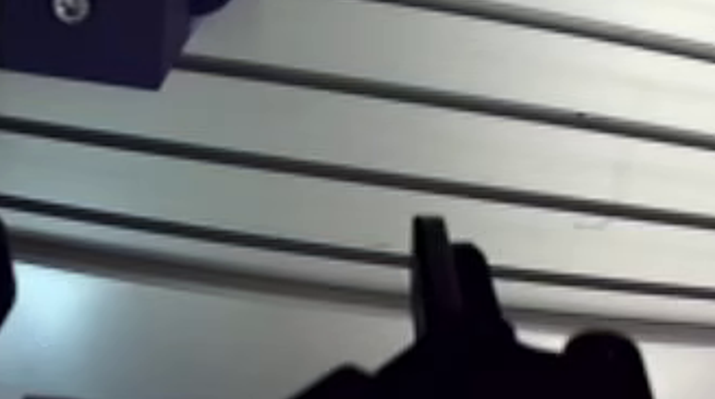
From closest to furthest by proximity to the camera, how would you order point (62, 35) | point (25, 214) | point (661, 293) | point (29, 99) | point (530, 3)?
1. point (62, 35)
2. point (530, 3)
3. point (29, 99)
4. point (25, 214)
5. point (661, 293)

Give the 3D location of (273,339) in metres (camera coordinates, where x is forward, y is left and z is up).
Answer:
(0.486, 0.049, -0.082)

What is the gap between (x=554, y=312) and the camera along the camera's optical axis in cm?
48.7

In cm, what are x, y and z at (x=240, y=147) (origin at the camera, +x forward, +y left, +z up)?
(43.2, 6.0, 2.7)

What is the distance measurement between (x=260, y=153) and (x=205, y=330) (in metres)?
0.117

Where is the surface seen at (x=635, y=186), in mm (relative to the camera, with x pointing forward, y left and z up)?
(445, -154, 6)

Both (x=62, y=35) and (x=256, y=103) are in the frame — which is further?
(x=256, y=103)

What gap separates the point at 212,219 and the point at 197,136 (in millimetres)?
51

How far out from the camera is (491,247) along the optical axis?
463mm

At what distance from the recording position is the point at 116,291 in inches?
18.39

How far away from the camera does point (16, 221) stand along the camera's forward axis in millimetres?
459

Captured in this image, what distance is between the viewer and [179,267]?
0.472 m

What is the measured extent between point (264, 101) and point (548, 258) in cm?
18.2

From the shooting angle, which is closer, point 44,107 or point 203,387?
point 44,107

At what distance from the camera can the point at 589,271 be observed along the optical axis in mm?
474

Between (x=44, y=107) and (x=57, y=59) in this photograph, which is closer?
(x=57, y=59)

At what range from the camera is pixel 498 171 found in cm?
44.0

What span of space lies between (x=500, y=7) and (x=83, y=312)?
11.58 inches

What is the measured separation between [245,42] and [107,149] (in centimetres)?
9.8

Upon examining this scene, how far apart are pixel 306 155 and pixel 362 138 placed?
0.031m

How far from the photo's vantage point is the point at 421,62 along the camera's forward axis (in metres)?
0.409

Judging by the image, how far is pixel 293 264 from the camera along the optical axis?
471 millimetres

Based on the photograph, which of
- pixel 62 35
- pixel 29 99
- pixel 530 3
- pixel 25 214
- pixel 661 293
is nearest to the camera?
pixel 62 35
